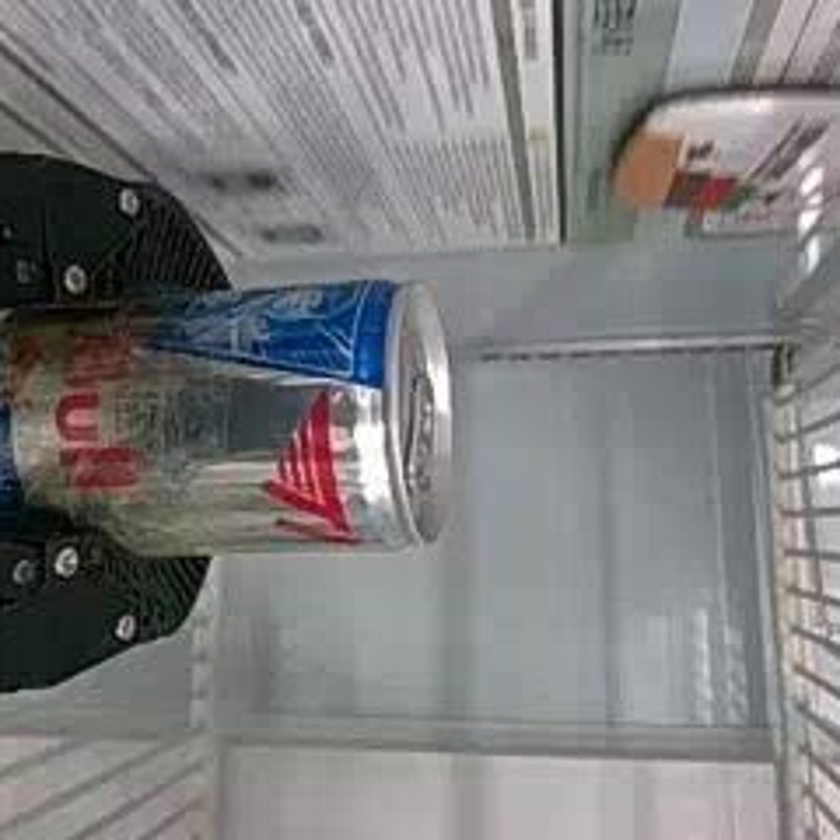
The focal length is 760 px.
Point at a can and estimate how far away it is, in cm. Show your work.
Location: (222, 421)
Edge pixels: (135, 306), (143, 555)
Size in the image = √((143 - 135)² + (555 - 306)²) = 249 px
True size ≈ 4.7 cm
Depth = focal length × true size / size in the image = 760 × 4.7 / 249 = 14.3 cm
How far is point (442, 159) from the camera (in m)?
0.18
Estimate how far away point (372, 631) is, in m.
0.38
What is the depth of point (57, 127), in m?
0.16
